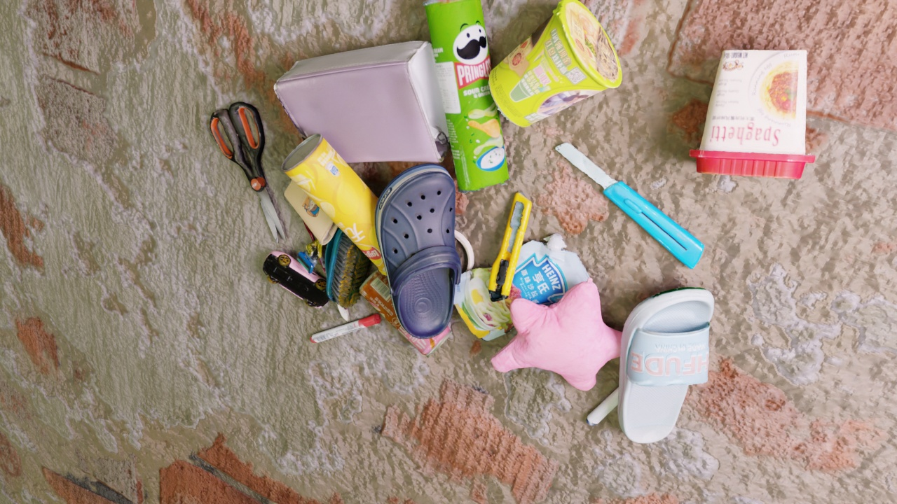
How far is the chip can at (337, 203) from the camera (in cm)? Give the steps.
Opposite edges: (281, 165), (387, 274)
True size across the view ≈ 20.8 cm
Apparent size = √((387 − 281)² + (274 − 165)²) = 152 px
Focal length ≈ 640 px
Depth = focal length × true size ÷ apparent size = 640 × 20.8 ÷ 152 = 87.6 cm
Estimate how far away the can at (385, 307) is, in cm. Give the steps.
Opposite edges: (369, 276), (441, 344)
True size across the view ≈ 14.9 cm
Apparent size = √((441 − 369)² + (344 − 276)²) = 99 px
Depth = focal length × true size ÷ apparent size = 640 × 14.9 ÷ 99 = 96.3 cm
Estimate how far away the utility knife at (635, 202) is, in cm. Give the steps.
Opposite edges: (557, 145), (699, 259)
True size across the view ≈ 22.4 cm
Apparent size = √((699 − 557)² + (259 − 145)²) = 182 px
Depth = focal length × true size ÷ apparent size = 640 × 22.4 ÷ 182 = 78.8 cm
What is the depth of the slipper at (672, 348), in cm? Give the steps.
Opposite edges: (670, 290), (657, 440)
True size across the view ≈ 19.2 cm
Apparent size = √((670 − 657)² + (440 − 290)²) = 151 px
Depth = focal length × true size ÷ apparent size = 640 × 19.2 ÷ 151 = 81.4 cm
